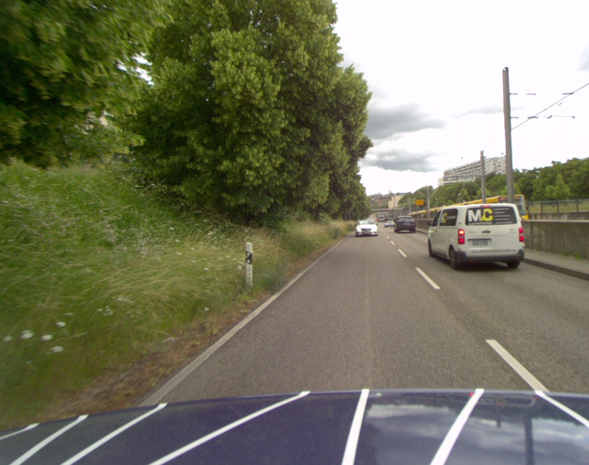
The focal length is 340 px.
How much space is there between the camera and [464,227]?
7654mm

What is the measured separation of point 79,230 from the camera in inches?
316

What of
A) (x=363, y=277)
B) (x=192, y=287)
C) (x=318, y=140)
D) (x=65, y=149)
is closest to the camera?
(x=65, y=149)

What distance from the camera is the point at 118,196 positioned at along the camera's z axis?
33.1ft

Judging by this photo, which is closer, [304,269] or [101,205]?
[101,205]

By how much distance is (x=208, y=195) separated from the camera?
465 inches

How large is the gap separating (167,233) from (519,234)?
9.01m

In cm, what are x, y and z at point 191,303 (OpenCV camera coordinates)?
(-157, 115, 607)

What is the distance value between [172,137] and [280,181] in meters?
3.56

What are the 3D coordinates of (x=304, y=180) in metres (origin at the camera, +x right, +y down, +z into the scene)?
(0.56, -2.13, 13.94)

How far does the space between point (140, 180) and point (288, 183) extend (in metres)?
4.77

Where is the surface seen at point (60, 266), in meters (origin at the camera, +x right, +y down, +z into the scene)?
(-3.43, 0.51, 6.10)

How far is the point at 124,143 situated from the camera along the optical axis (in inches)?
195

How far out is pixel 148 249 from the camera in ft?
28.7

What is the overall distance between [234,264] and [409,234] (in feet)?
75.2

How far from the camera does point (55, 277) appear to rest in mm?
5136

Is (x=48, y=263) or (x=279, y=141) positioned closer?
(x=48, y=263)

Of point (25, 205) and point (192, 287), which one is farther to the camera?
point (25, 205)

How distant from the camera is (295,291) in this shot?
8.29 meters

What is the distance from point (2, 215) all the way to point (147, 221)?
12.2 ft

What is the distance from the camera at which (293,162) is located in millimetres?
13340

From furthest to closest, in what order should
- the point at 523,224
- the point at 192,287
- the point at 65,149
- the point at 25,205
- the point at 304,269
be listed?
the point at 304,269, the point at 25,205, the point at 523,224, the point at 192,287, the point at 65,149

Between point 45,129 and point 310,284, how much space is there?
646 cm
